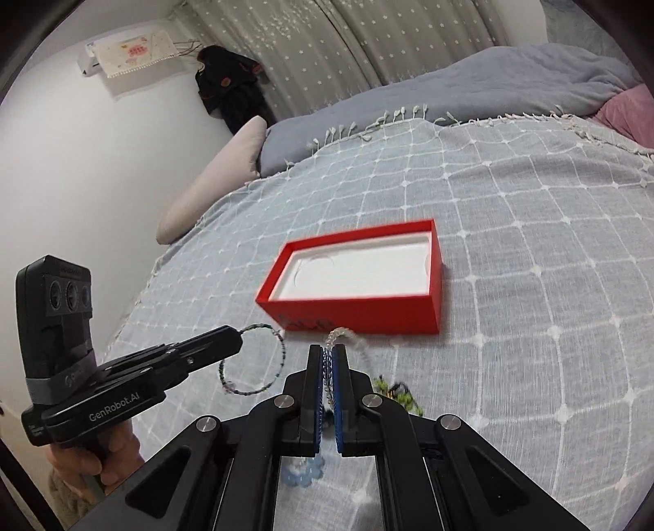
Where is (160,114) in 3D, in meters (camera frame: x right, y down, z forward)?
(-1.325, -1.374, 1.295)

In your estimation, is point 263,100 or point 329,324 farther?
point 263,100

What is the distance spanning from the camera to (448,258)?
25.2 cm

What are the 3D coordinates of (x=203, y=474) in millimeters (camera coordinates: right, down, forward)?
(-32, 48, 46)

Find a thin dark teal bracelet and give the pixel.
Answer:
(262, 361)

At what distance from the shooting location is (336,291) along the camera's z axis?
0.245 metres

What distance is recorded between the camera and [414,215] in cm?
32.0

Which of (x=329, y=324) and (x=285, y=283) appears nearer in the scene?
(x=329, y=324)

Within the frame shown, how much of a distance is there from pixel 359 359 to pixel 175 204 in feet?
3.448

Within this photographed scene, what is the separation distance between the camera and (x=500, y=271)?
208 millimetres

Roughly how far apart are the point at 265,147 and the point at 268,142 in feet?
0.115

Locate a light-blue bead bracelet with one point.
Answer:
[305,470]

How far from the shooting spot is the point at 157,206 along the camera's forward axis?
1.388 m

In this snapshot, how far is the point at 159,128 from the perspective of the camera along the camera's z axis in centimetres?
131.6

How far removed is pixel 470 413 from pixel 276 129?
3.777ft

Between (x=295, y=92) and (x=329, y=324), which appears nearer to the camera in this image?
(x=329, y=324)

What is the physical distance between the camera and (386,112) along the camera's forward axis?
547 mm

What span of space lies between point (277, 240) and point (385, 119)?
0.446m

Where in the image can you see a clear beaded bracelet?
[345, 332]

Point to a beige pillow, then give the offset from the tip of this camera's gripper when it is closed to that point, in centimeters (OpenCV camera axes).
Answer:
(213, 184), offset (-43.8, -43.0, 69.8)

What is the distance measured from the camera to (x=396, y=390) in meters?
0.185

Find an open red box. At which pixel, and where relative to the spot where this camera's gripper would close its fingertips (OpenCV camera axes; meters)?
(359,278), offset (0.029, -0.046, 0.114)
